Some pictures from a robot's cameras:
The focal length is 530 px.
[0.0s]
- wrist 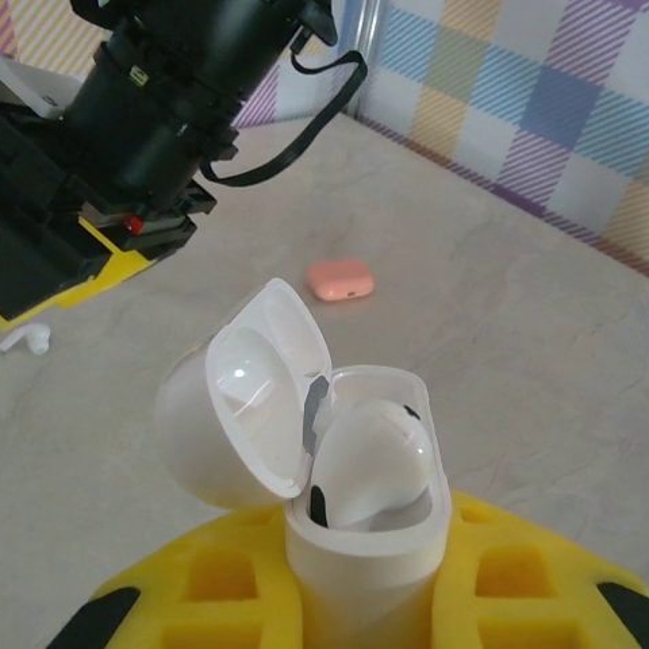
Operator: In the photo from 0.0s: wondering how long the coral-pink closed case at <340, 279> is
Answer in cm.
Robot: 6.2
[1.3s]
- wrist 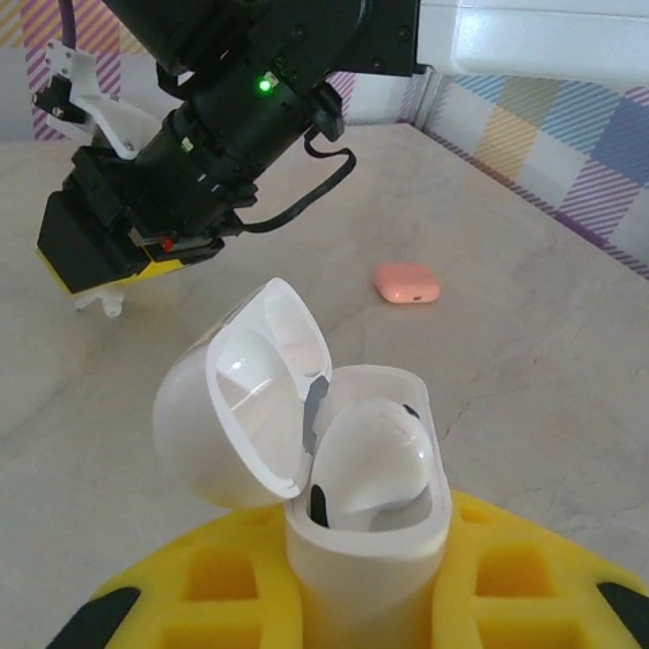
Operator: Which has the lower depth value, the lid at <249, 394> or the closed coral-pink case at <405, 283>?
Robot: lid
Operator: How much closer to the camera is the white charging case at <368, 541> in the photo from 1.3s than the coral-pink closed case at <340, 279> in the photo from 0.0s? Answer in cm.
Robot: 42.1
